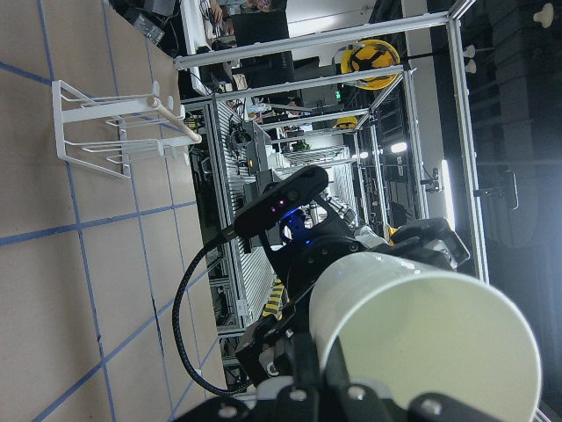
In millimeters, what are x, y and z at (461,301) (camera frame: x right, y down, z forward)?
(76, 39, 174)

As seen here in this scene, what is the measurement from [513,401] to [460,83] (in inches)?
55.15

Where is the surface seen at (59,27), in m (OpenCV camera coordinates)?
(-0.393, -0.318, 0.704)

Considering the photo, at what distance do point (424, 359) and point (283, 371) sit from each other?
0.224 ft

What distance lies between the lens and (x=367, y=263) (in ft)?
0.600

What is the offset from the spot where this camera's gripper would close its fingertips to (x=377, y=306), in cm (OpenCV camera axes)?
(3.6, -0.9, 4.8)

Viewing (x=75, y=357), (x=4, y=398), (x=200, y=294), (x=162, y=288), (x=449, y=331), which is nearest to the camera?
(x=449, y=331)

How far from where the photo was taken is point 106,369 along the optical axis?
72.1 centimetres

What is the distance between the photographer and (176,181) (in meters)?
1.217

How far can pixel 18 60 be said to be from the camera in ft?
1.931

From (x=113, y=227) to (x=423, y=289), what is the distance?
0.740m

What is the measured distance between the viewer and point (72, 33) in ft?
2.452

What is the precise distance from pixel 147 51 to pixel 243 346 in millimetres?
1076

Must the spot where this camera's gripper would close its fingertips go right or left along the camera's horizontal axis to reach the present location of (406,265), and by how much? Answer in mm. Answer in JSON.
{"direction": "right", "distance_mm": 36}

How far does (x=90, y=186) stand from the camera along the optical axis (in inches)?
29.17

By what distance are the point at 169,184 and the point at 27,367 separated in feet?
2.235

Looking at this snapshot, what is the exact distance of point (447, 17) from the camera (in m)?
1.344

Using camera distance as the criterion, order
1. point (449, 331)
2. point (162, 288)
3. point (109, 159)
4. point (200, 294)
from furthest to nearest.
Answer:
point (200, 294)
point (162, 288)
point (109, 159)
point (449, 331)

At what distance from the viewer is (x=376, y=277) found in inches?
6.14

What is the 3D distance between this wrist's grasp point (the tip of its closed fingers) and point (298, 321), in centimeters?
7.5

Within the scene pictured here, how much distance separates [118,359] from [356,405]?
0.773 meters

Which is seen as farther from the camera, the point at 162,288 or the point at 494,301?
the point at 162,288

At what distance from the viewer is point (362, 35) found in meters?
1.370

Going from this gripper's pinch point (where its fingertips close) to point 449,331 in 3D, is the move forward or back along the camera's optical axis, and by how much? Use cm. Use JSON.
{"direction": "forward", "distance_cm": 2.5}

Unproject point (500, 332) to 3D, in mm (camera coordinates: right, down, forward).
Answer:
(88, 50, 166)

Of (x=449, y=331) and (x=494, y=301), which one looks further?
(x=449, y=331)

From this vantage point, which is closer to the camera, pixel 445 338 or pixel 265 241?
pixel 445 338
